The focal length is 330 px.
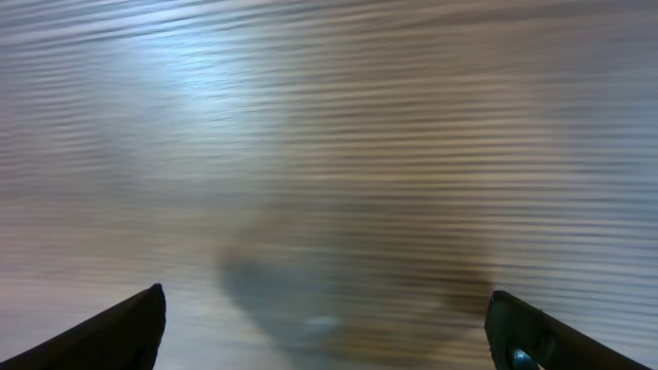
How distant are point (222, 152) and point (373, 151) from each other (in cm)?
4.4

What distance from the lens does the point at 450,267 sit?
0.320 feet

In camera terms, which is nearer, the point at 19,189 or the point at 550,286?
the point at 550,286

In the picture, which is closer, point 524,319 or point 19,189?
point 524,319

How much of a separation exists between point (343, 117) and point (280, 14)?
31 millimetres

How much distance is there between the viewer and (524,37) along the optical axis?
0.077 m

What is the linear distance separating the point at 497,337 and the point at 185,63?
0.373 feet

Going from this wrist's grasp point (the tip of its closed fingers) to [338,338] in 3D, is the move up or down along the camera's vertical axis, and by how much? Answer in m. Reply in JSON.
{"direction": "down", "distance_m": 0.017}

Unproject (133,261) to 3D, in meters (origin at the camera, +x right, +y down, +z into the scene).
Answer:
(-0.068, 0.027, 0.117)

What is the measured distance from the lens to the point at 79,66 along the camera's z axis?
9.8 centimetres

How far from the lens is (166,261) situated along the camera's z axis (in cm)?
11.4

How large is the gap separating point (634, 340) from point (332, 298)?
0.287 ft

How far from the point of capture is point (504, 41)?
0.255 feet

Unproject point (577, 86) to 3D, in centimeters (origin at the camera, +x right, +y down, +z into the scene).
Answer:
(5.9, -2.3, 7.8)

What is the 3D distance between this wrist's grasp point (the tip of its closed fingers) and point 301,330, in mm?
25

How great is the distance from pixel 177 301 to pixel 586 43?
0.142 metres

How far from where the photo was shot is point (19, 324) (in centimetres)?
13.7

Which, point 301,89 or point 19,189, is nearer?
point 301,89

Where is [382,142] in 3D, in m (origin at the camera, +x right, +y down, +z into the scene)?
(0.015, -0.011, 0.090)

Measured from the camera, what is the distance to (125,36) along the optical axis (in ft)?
0.304

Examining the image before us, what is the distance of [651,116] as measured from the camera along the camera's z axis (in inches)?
3.05

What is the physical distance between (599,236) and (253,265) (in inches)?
3.91

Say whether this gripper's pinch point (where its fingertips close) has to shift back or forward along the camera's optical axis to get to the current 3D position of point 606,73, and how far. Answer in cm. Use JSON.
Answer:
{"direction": "back", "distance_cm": 1.8}

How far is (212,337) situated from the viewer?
4.78 inches

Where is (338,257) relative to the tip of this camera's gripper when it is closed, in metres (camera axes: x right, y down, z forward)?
(0.004, -0.012, 0.008)
